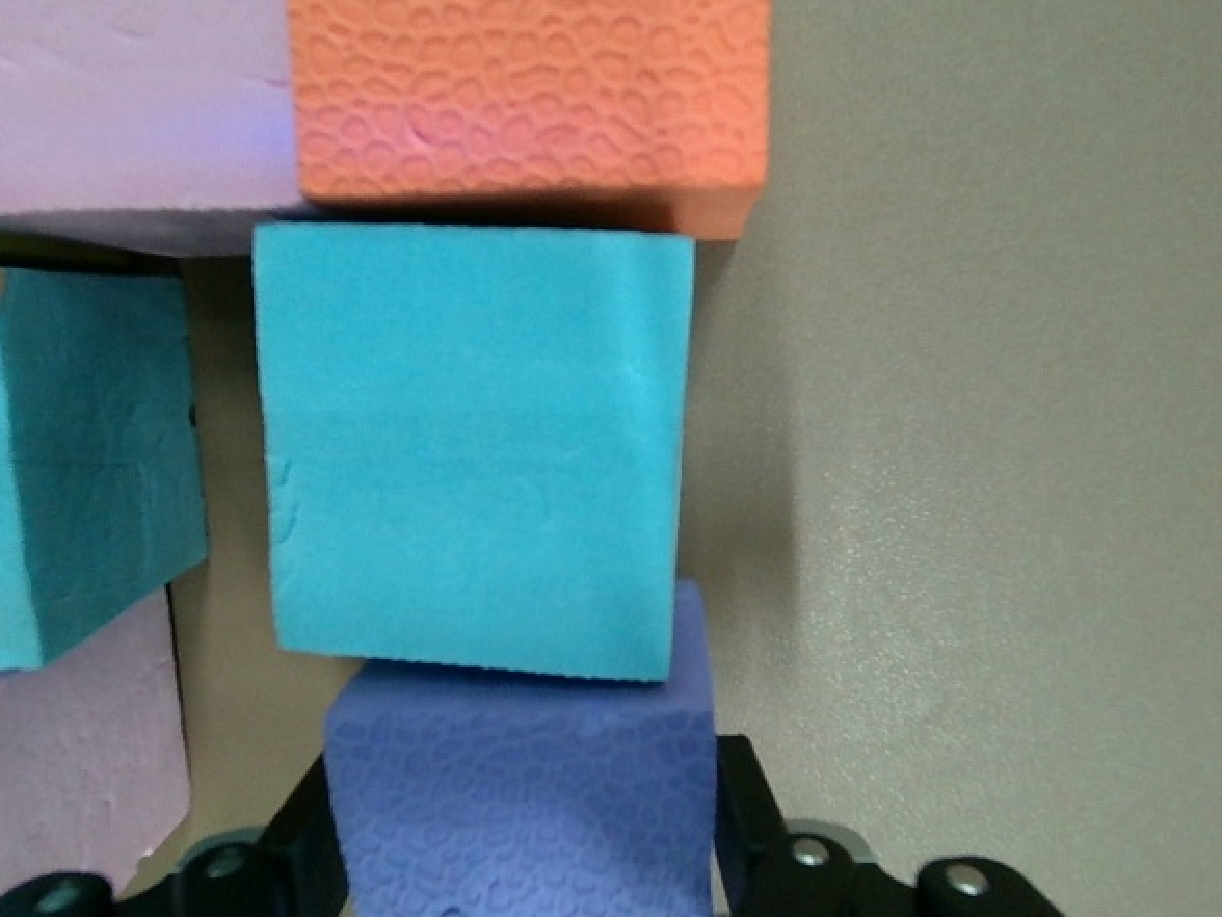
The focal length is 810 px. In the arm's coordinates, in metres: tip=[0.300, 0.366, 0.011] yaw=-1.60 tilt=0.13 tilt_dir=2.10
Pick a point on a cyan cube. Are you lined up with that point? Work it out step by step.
Cyan cube: at (476, 456)
Spot straight below the gripper: (539, 764)
Offset right in the picture: about 0.000 m
Offset up in the picture: about 0.071 m
Picture right, in the arm's axes = (cos(yaw), sin(yaw)) = (cos(-1.60), sin(-1.60)) = (-0.029, -1.000)
Picture up, in the arm's axes = (-sin(yaw), cos(yaw)) = (1.000, -0.029)
Move = offset right * picture right + offset up * picture up = 0.000 * (-0.029, -1.000) + 0.071 * (1.000, -0.029) = (0.071, -0.002) m
New position = tip + move = (0.300, 0.366) + (0.071, -0.002) = (0.371, 0.364) m
Distance to move = sqrt(0.071^2 + (-0.002)^2) = 0.071 m
Lined up (within 0.02 m)? 0.071 >= 0.02, so no
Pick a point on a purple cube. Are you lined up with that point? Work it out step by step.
Purple cube: at (524, 803)
Spot straight below the gripper: (539, 764)
Offset right in the picture: about 0.005 m
Offset up in the picture: about 0.016 m (as if seen from straight overhead; perspective puts the point's pixel below the landing spot)
Picture right, in the arm's axes = (cos(yaw), sin(yaw)) = (cos(-1.60), sin(-1.60)) = (-0.029, -1.000)
Picture up, in the arm's axes = (-sin(yaw), cos(yaw)) = (1.000, -0.029)
Move = offset right * picture right + offset up * picture up = 0.005 * (-0.029, -1.000) + 0.016 * (1.000, -0.029) = (0.016, -0.005) m
New position = tip + move = (0.300, 0.366) + (0.016, -0.005) = (0.316, 0.361) m
Distance to move = sqrt(0.016^2 + (-0.005)^2) = 0.017 m
Lined up (within 0.02 m)? 0.017 < 0.02, so yes
